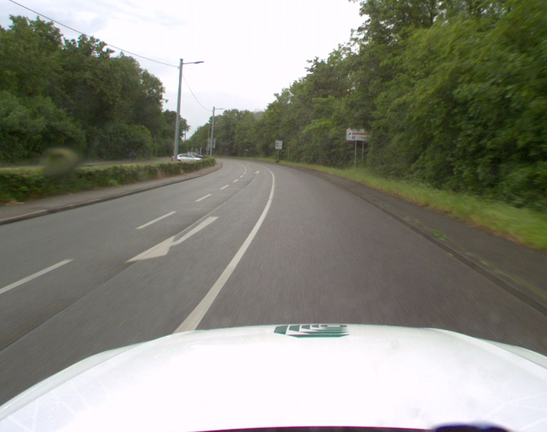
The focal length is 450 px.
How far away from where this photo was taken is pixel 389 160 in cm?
2556

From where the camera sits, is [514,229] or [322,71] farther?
[322,71]

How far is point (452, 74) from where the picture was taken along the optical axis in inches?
512

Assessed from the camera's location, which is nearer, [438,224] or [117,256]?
[117,256]

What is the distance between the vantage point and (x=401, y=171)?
23526 millimetres

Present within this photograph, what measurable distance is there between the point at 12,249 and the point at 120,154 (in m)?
71.2

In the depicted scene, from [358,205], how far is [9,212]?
9505 mm

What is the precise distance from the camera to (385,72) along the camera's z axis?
104ft

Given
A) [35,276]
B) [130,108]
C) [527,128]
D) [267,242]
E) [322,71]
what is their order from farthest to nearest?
[130,108] > [322,71] > [527,128] > [267,242] > [35,276]

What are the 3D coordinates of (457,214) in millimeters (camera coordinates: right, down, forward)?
(4296, -34, 10181)

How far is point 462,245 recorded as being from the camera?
23.3ft

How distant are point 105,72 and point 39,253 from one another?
2358 inches

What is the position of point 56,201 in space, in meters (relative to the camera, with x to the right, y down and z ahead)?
(-6.64, -0.52, 14.45)

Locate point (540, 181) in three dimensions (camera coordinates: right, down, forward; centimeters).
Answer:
(622, -79, 995)

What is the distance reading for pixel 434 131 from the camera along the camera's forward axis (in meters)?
17.7

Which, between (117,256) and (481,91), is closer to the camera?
(117,256)

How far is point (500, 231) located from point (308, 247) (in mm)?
3602

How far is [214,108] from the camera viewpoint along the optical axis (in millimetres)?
70788

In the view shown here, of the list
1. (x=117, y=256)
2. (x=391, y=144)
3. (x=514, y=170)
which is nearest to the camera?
(x=117, y=256)

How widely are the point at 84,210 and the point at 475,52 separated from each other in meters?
12.5

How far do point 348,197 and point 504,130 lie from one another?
22.8ft

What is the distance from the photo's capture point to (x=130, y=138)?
73839 millimetres

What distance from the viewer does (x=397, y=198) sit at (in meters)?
15.0
